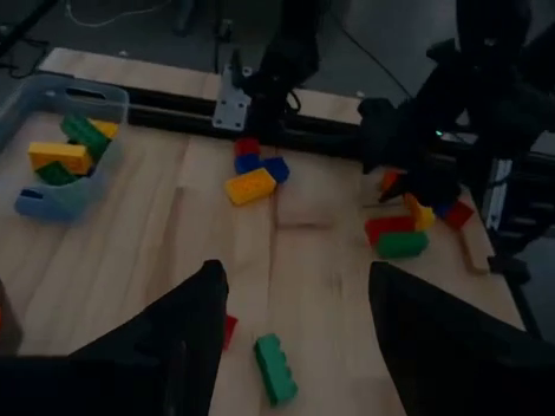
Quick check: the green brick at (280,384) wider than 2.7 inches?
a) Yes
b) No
b) No
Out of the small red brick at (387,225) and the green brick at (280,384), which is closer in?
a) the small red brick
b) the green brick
b) the green brick
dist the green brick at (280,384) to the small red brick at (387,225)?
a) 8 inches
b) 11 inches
b) 11 inches
